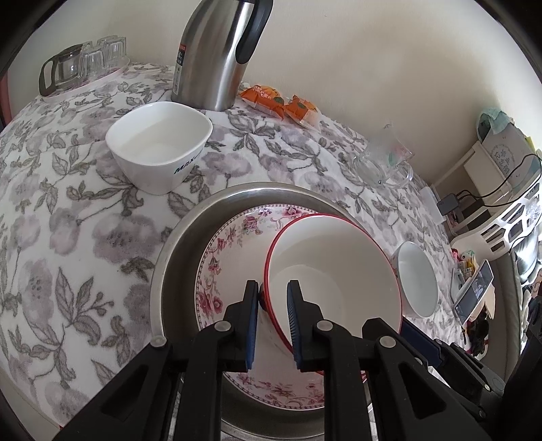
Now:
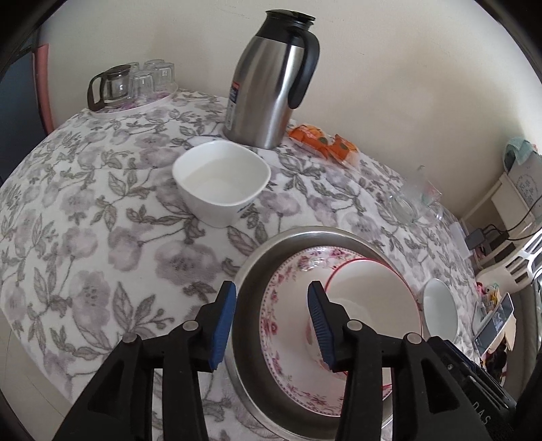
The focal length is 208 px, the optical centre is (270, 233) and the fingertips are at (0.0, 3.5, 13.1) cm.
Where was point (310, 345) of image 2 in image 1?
[266, 324]
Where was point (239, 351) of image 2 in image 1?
[175, 333]
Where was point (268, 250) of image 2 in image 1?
[205, 210]
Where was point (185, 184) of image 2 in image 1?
[122, 151]
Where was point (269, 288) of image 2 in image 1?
[205, 256]
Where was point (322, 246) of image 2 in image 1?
[273, 204]
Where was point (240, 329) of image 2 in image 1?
[175, 307]
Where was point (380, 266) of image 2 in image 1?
[342, 221]
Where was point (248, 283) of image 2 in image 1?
[181, 250]
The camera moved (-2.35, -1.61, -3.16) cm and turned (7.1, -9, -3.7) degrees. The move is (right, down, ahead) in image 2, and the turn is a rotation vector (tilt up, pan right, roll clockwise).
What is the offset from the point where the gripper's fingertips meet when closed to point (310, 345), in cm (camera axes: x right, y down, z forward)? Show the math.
Same point in image 1: (266, 324)
Lens distortion: too large to triangulate
Depth by eye: about 17.6 cm
Right of the camera: about 3.9 cm
Down from the camera: about 10.7 cm
Offset = (right, down, depth) - fingertips = (3.9, 10.7, 17.6) - (0.0, 3.5, 13.1) = (3.9, 7.2, 4.5) cm
Would the fingertips close on that exact spot? no
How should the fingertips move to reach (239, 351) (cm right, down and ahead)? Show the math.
Same point in image 1: (175, 333)
Lens distortion: too large to triangulate
Depth by eye: about 13.6 cm
Right of the camera: about -2.3 cm
Down from the camera: about 8.8 cm
Offset = (right, down, depth) - fingertips = (-2.3, 8.8, 13.6) - (0.0, 3.5, 13.1) = (-2.3, 5.3, 0.5) cm
Would the fingertips close on that exact spot? no
